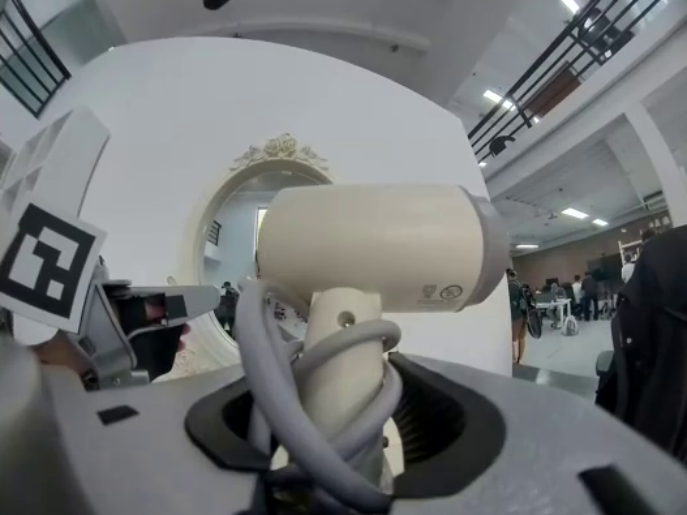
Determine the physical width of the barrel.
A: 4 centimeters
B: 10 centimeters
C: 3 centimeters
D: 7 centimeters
D
